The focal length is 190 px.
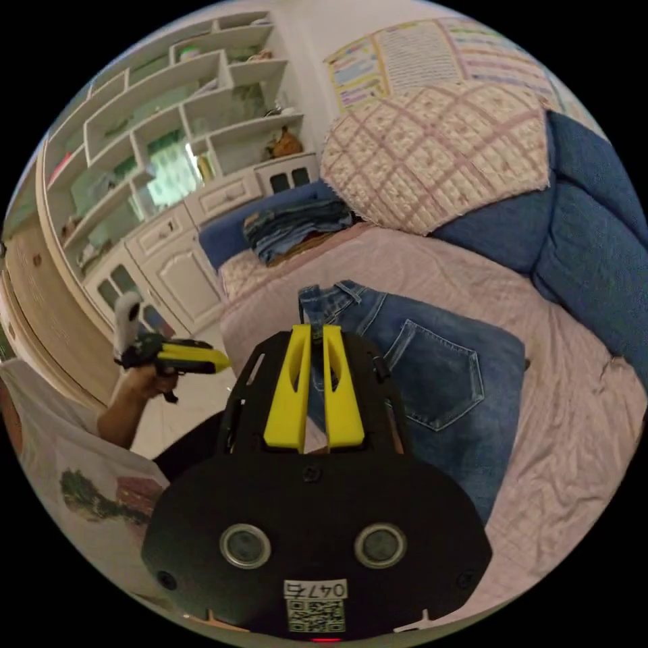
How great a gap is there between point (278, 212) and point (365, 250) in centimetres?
54.8

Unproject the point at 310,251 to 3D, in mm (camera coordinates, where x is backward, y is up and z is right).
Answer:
(-987, 418, -88)

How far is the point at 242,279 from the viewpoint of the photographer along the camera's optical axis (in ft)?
3.274

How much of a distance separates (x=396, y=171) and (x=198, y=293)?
6.613ft

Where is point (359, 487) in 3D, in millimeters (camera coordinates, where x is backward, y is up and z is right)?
(-42, -44, 9)

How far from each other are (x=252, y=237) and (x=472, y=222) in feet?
3.650

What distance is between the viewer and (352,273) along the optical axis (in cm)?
75.4

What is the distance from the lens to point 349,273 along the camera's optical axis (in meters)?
0.754

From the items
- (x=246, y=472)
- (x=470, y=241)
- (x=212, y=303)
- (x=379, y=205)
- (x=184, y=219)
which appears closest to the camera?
(x=246, y=472)

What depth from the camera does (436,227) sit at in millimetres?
724

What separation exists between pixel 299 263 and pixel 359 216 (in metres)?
0.528

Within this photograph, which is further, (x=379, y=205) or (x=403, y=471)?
(x=379, y=205)

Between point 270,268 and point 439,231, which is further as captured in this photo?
point 270,268

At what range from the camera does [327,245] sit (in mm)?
989

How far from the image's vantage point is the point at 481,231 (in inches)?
21.49

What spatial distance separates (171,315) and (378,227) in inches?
84.03

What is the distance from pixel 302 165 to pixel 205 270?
1.468m

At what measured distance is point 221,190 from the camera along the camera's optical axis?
1.279m

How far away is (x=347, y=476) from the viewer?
0.044 metres

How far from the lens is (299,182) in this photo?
163.9 centimetres

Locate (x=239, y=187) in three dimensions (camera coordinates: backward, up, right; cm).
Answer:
(-135.4, 128.1, -79.6)

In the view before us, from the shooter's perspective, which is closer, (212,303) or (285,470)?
(285,470)

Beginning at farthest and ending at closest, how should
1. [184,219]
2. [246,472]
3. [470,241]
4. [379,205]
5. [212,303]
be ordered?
[212,303] > [184,219] > [379,205] > [470,241] > [246,472]
